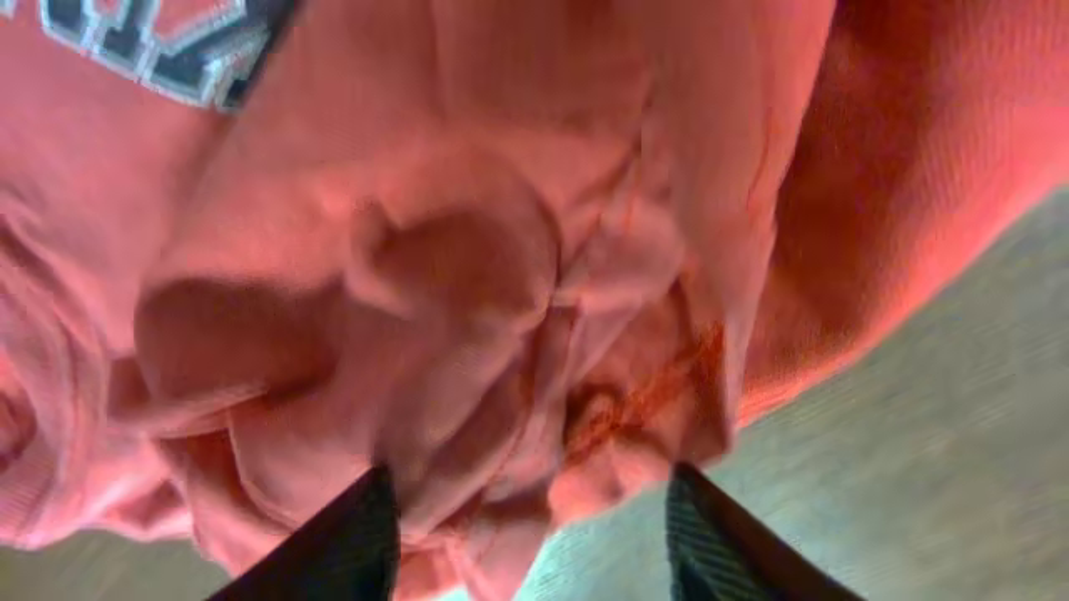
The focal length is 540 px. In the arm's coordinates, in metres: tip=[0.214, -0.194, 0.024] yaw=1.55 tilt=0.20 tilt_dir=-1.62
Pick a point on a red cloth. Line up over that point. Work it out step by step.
Red cloth: pixel (547, 209)
Going straight down, the gripper lands at: (539, 460)
Offset right in the picture ≈ -0.001 m
Offset up in the picture ≈ 0.047 m
Picture right, in the arm's axes = (cos(yaw), sin(yaw)) = (cos(1.55), sin(1.55)) = (0.021, 1.000)
Picture up, in the arm's axes = (-sin(yaw), cos(yaw)) = (-1.000, 0.021)
Move = offset right × picture right + offset up × picture up = -0.001 × (0.021, 1.000) + 0.047 × (-1.000, 0.021) = (-0.047, 0.000) m
New position = tip + move = (0.214, -0.194) + (-0.047, 0.000) = (0.167, -0.194) m
Distance to move = √((-0.047)² + 0.000²) = 0.047 m
Lined up already (within 0.02 m)? 0.047 ≥ 0.02, so no
